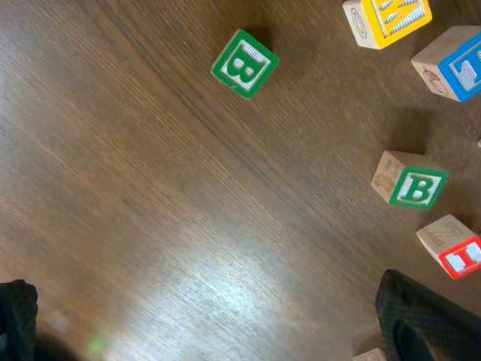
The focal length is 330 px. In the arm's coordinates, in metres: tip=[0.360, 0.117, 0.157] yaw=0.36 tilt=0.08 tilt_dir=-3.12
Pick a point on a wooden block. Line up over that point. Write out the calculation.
Wooden block: at (464, 60)
Where the gripper would land: (213, 135)
Offset right in the image: about 0.141 m
Offset up in the image: about 0.058 m
Image right, in the arm's axes = (cos(yaw), sin(yaw)) = (cos(0.36), sin(0.36)) = (0.936, 0.352)
Image up, in the arm's axes = (-sin(yaw), cos(yaw)) = (-0.352, 0.936)
Move = offset right * image right + offset up * image up = 0.141 * (0.936, 0.352) + 0.058 * (-0.352, 0.936) = (0.112, 0.104) m
Goal = tip + move = (0.360, 0.117) + (0.112, 0.104) = (0.472, 0.221) m
Length of the move = sqrt(0.112^2 + 0.104^2) = 0.153 m
Lined up already (within 0.02 m)? 0.153 >= 0.02, so no
